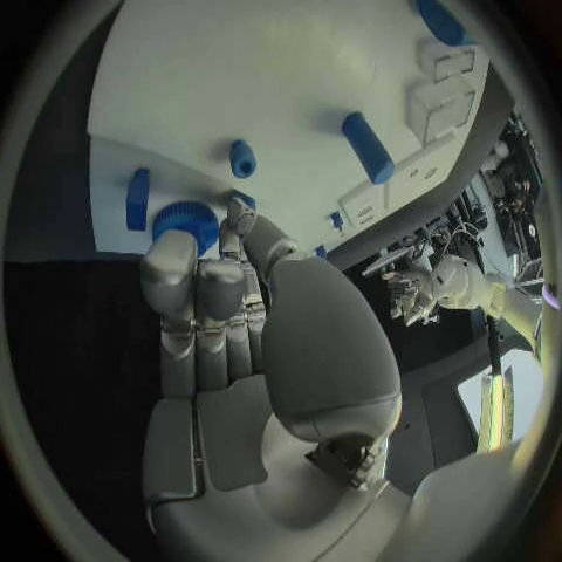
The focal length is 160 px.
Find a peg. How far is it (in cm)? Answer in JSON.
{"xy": [242, 158], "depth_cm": 6.4}
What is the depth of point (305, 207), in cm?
16.0
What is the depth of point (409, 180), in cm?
15.4
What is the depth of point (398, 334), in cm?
214.6
